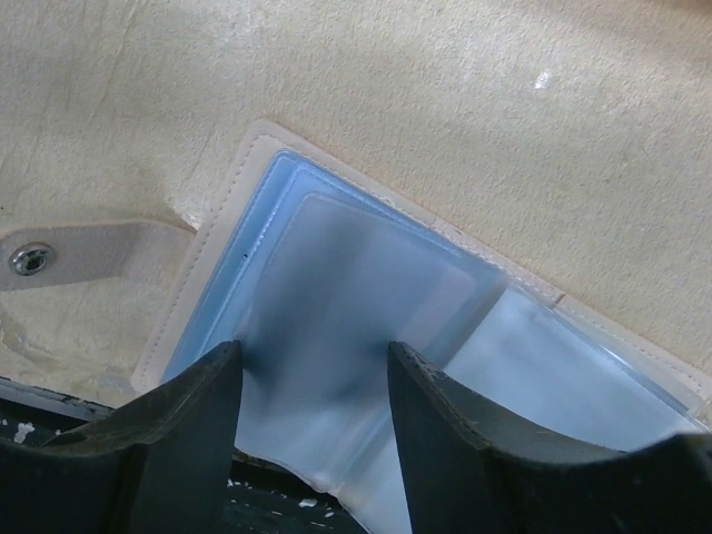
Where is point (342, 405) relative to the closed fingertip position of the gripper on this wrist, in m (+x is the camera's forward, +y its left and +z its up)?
(0.011, -0.008, -0.017)

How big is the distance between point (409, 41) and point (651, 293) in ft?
0.329

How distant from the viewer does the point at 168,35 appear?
12.9 cm

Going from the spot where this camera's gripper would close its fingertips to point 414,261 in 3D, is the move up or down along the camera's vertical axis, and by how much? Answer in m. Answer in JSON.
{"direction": "up", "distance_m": 0.030}

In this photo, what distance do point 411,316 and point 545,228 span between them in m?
0.046

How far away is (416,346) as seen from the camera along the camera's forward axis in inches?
5.92

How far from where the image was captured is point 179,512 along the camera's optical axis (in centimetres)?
7.5

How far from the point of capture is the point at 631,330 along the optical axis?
149 millimetres

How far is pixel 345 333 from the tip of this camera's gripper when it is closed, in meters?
0.012

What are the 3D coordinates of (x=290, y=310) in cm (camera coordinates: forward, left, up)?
(14.5, 2.0, -1.3)

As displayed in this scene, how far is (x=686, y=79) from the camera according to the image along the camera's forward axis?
5.06 inches

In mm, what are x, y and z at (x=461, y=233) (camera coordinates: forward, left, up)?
(143, -30, 10)

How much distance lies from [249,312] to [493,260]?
7.4cm

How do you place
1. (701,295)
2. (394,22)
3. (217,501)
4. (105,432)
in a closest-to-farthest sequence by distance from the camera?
(105,432)
(217,501)
(394,22)
(701,295)

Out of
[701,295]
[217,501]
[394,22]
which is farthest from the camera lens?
[701,295]

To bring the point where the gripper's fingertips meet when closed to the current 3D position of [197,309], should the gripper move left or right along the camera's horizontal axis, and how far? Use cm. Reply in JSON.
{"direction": "left", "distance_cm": 3.8}

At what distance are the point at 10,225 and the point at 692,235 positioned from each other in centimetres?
20.6

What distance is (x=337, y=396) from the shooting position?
15.7 cm

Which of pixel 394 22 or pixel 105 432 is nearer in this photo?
pixel 105 432

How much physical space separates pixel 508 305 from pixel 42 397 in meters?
0.167

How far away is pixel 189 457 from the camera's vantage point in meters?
0.081

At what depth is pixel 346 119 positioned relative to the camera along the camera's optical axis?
135 mm

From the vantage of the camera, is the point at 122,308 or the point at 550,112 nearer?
the point at 550,112

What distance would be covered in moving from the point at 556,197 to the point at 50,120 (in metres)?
0.149

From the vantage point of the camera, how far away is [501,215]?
5.57 inches

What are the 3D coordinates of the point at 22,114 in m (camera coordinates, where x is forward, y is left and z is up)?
(0.137, 0.100, 0.046)

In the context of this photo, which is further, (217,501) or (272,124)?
(272,124)
